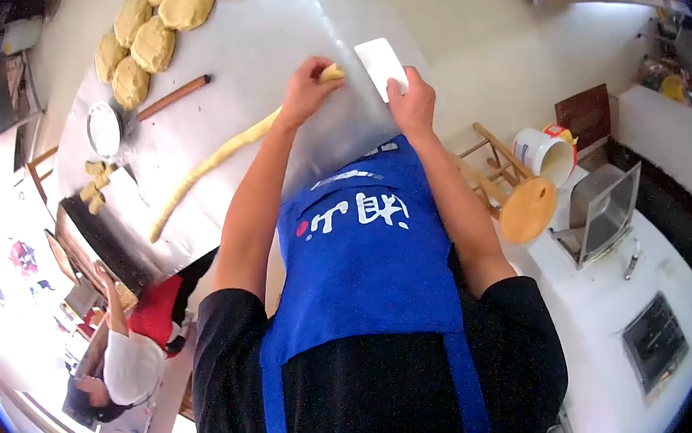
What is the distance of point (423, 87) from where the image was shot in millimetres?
387

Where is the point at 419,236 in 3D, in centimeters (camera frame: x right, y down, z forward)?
(10.6, 3.0, 36.4)

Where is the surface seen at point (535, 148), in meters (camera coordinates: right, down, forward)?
(1.022, -0.341, 1.075)

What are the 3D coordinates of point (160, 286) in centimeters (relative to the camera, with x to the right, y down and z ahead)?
(-78.8, 31.6, 87.1)

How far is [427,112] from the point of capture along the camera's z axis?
0.407 m

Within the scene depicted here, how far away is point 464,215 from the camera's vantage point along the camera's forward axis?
390 mm

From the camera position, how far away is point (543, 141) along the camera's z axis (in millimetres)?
1041

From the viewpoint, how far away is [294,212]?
0.533 metres

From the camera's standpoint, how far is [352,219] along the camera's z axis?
0.398 meters

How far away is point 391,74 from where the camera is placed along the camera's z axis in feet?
1.395

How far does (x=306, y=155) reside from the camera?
0.646 meters

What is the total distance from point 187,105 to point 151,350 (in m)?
1.023

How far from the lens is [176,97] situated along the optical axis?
508 millimetres
